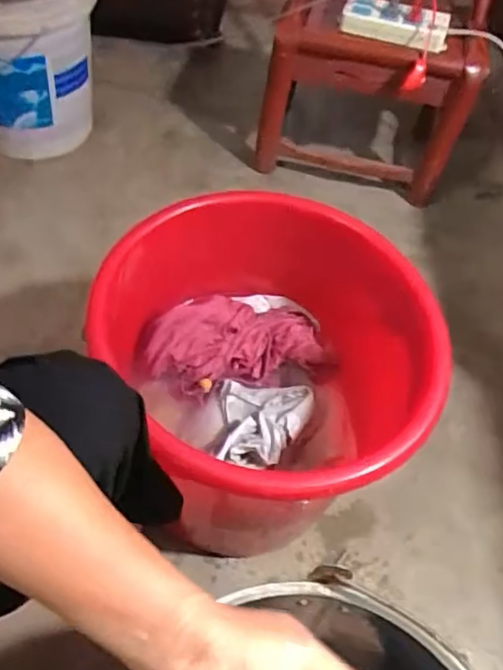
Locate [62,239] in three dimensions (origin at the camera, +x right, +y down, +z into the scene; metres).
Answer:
(-0.353, -0.179, 1.095)

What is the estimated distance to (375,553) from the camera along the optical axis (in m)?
0.836

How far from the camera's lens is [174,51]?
1352 mm

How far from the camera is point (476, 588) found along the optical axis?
84.8 cm

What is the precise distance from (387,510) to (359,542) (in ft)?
0.213

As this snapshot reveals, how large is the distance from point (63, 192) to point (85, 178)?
5.9 centimetres

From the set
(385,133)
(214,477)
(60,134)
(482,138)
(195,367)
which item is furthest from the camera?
(482,138)

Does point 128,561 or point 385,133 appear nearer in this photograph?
point 128,561

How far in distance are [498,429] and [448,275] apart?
319 mm

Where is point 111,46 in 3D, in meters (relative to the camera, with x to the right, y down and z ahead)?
(-0.342, -0.708, 1.414)

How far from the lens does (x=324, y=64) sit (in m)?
1.088

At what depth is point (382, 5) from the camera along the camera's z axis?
1084 mm

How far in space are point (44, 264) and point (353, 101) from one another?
0.794 m

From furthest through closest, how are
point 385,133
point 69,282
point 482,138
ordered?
point 482,138 > point 385,133 > point 69,282

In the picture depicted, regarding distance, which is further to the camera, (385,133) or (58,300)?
(385,133)

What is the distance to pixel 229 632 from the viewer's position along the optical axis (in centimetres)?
35.6

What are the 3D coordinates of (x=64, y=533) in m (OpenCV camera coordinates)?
(-0.108, 0.114, 0.351)

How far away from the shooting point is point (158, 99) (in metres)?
1.399

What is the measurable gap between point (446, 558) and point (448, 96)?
81.2 centimetres

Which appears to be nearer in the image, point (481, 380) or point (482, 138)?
point (481, 380)

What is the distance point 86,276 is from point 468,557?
72.3 cm

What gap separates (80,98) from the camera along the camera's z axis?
3.687ft

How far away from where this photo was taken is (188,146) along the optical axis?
126.8cm
